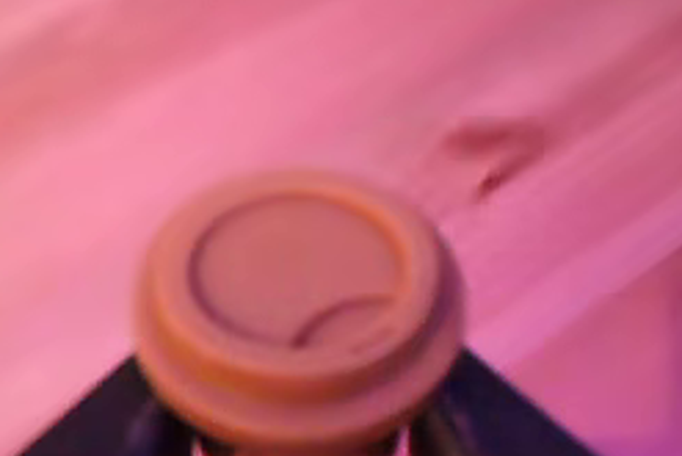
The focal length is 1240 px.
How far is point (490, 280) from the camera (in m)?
0.355
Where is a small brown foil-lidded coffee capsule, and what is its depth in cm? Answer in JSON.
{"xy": [299, 299], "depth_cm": 10.2}
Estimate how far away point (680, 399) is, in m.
0.332
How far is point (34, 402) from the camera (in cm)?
33.1
